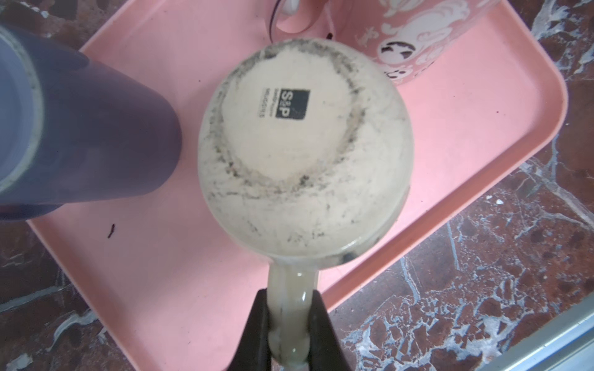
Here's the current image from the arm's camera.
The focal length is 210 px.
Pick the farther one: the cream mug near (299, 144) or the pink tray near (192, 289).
The pink tray
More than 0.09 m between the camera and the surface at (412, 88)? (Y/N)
Y
